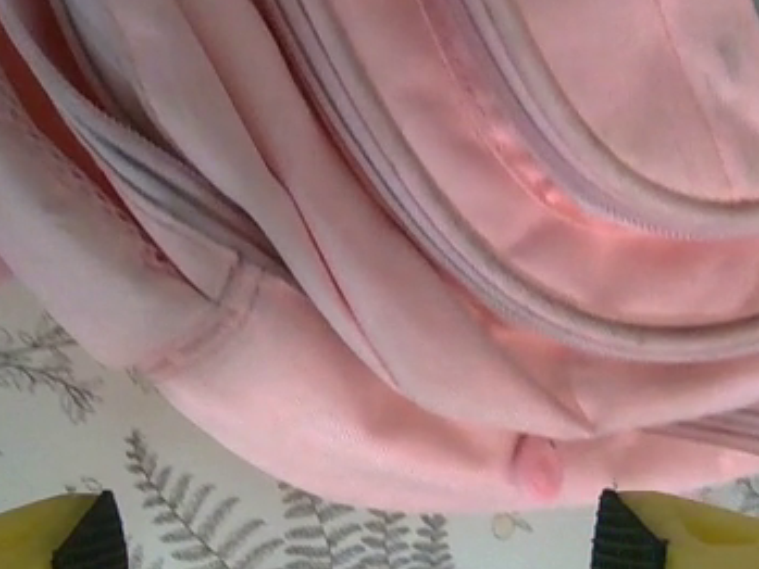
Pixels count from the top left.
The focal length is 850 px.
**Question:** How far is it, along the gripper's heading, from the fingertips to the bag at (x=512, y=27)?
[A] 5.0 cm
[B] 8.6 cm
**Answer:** B

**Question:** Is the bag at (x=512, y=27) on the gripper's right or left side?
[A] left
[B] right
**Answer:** B

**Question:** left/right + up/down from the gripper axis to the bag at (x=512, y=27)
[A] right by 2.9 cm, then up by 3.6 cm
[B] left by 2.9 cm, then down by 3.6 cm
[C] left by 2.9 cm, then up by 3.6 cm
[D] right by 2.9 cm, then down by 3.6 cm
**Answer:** A

